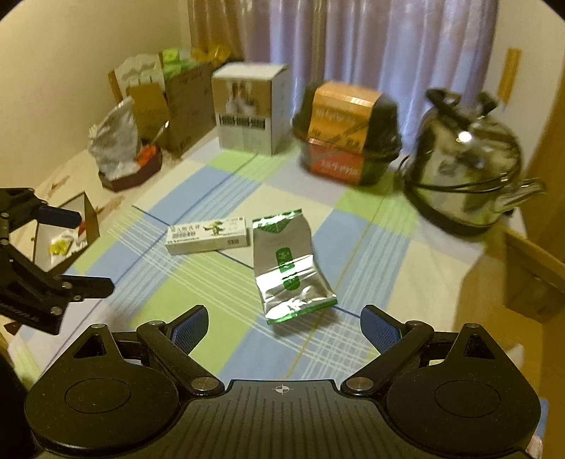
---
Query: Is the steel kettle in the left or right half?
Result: right
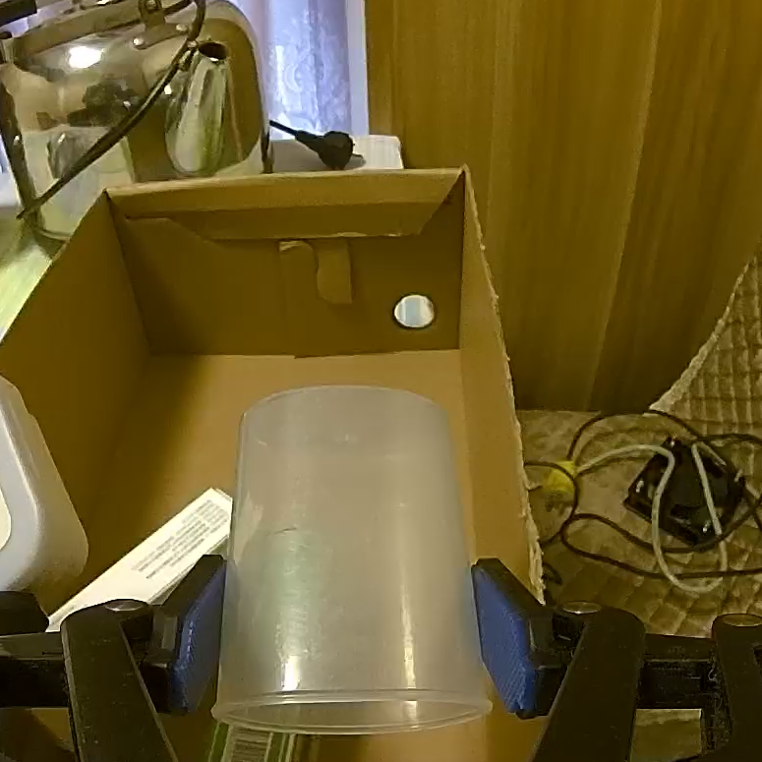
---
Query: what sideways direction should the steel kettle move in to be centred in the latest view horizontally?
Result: right
